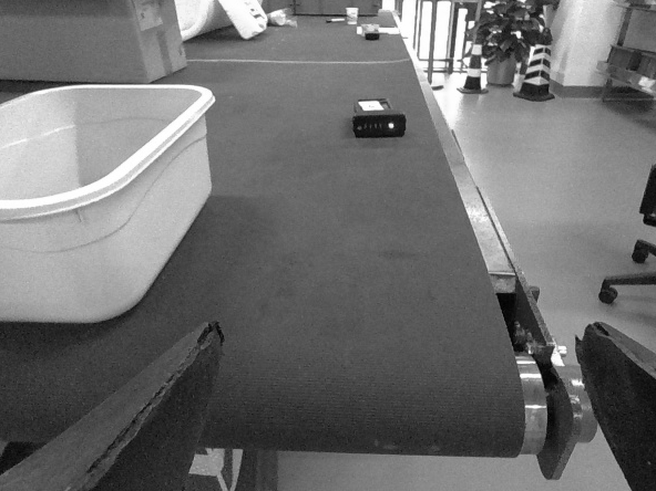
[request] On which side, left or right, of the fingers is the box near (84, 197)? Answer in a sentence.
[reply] Pretty sure it's left.
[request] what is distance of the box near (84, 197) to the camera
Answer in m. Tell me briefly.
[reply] Estimated at 0.310 m.
